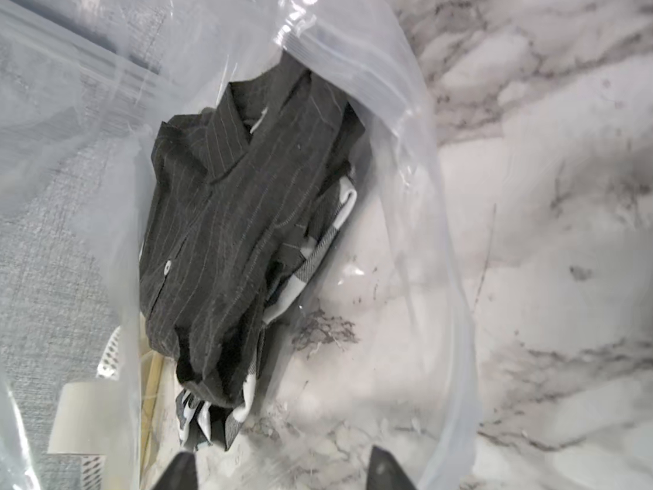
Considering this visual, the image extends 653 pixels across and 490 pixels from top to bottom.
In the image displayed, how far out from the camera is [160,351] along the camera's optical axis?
0.26 metres

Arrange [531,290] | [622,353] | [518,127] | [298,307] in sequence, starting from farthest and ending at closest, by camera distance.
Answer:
[298,307]
[518,127]
[531,290]
[622,353]

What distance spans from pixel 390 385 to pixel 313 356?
6.6 cm

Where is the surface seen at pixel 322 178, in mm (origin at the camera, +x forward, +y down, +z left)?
(221, -35, 4)

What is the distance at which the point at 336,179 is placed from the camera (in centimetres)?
22.9

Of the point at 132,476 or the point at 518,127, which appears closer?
the point at 518,127

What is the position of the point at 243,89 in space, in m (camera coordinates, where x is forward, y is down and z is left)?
(0.335, -0.125, 0.074)

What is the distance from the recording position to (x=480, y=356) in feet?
0.55

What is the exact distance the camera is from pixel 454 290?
18.5 cm

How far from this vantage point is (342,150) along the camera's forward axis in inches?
8.87

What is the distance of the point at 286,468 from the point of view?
0.24 meters

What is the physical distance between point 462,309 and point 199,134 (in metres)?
0.29

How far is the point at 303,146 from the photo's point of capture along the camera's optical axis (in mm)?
222

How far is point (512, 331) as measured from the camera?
16.1 cm

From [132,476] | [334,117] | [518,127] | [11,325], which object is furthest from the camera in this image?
[11,325]

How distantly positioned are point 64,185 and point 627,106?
75.4cm

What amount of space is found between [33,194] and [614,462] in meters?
0.78

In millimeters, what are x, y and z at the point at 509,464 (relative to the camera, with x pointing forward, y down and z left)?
(150, 74, -65)

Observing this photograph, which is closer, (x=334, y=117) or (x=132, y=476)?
(x=334, y=117)

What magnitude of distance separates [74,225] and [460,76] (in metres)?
0.68

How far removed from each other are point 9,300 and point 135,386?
32.3 cm

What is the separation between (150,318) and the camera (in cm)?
27.7

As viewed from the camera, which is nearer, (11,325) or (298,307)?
(298,307)
